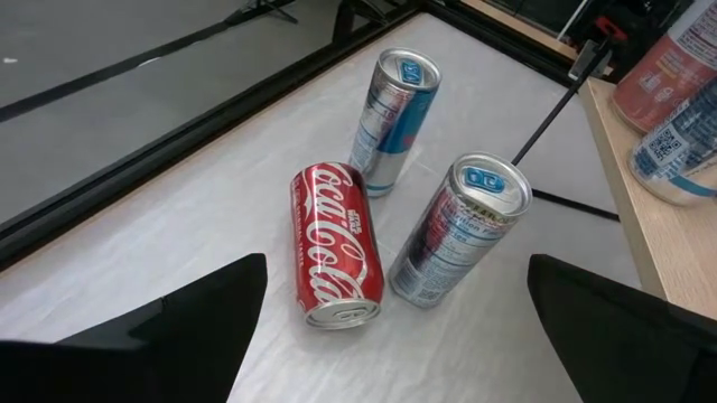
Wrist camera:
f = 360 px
What left/right and up/down correction puts the red can at column 340, row 273 dead ahead of the jaws? Roughly is fine.
To line the gripper up with the red can at column 340, row 273, it should move 2 centimeters to the left and 7 centimeters down.
Report the distance the silver can at column 482, row 199 lies ahead of the fingertips along the gripper's heading. Roughly is fine.
The fingertips would draw level with the silver can at column 482, row 199 after a forward move of 11 centimeters.
how much further forward from the jaw tips to the silver-blue can at column 673, row 158
Roughly is fine.
The fingertips would draw level with the silver-blue can at column 673, row 158 after a forward move of 12 centimeters.
Tell me the horizontal and vertical moves to align the end effector with the silver-blue can at column 673, row 158. Roughly is fine.
The alignment correction needed for the silver-blue can at column 673, row 158 in the tool frame is 18 centimeters to the right and 1 centimeter up.
How far ahead of the fingertips, in the direction they point, is the red can at column 340, row 273? Roughly is fine.
The gripper's remaining advance to be level with the red can at column 340, row 273 is 11 centimeters.
From the wrist camera, does the silver can at column 482, row 199 show up left or right of the gripper?
Relative to the end effector, the silver can at column 482, row 199 falls on the right.
